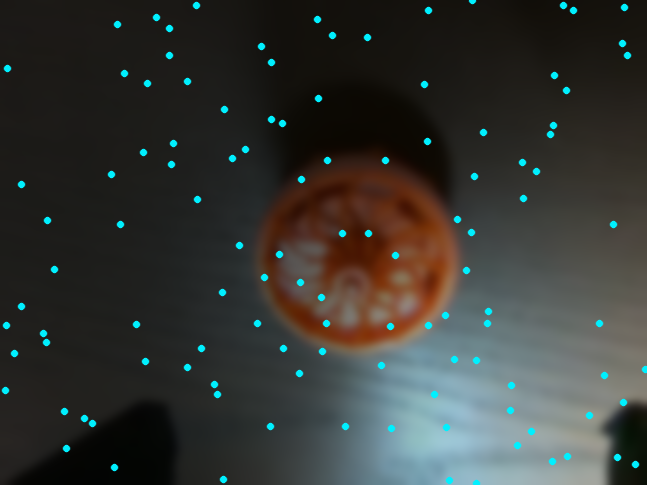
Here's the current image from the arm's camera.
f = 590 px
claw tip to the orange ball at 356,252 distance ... 55 mm.
